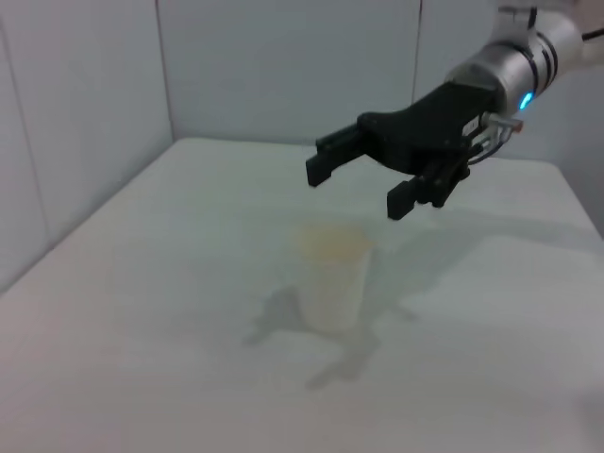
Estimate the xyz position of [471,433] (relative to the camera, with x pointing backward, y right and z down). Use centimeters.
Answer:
(-40.9, 12.4, 14.5)

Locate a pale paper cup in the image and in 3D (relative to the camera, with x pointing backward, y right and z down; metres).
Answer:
(330, 280), at (-0.461, 0.028, 0.042)

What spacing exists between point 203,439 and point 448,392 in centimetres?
18.8

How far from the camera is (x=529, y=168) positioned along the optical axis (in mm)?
868

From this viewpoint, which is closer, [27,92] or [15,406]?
[15,406]

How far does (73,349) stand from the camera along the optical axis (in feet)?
1.57

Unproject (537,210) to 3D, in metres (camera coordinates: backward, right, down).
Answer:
(-0.738, 0.308, -0.023)

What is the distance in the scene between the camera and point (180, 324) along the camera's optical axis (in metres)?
0.51

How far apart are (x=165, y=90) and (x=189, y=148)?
0.336 ft

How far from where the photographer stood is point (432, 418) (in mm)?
420

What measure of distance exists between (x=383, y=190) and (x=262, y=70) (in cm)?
27.5

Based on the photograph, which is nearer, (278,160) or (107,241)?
(107,241)

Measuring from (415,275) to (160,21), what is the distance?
22.09 inches

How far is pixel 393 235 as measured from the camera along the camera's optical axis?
668 millimetres

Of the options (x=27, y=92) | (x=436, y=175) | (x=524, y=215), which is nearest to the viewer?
(x=436, y=175)

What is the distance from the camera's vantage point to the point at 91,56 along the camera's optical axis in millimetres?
687

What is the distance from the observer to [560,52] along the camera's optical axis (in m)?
0.45

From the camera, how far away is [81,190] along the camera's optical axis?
690mm
